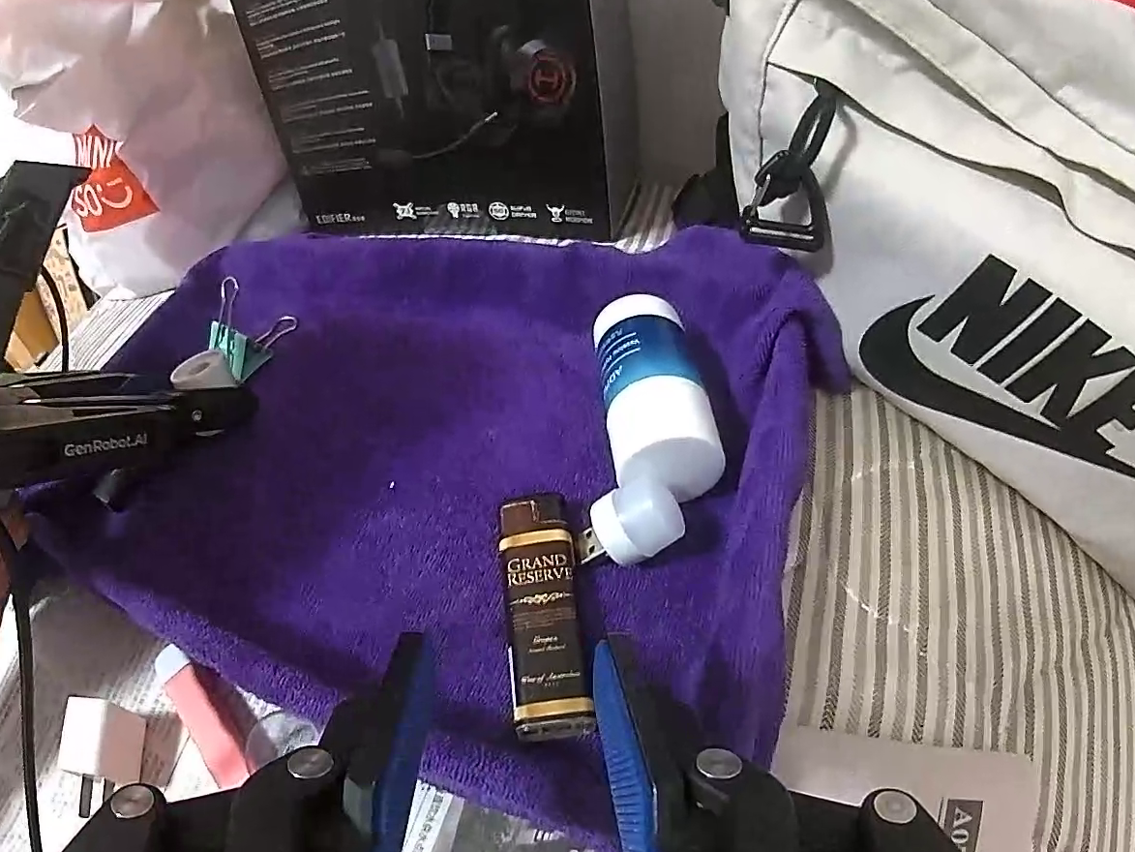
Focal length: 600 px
toward the purple towel at (433, 388), the camera-relative depth direction for the dark brown lighter: farther
If the purple towel at (433, 388) were picked up and set down at the bottle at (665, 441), it would have traveled across the image to the right.
the on-screen vertical direction for getting the white cap at (638, 519) to the purple towel at (433, 388) is up
The purple towel at (433, 388) is placed, relative to the white cap at (638, 519), to the left in this shot.
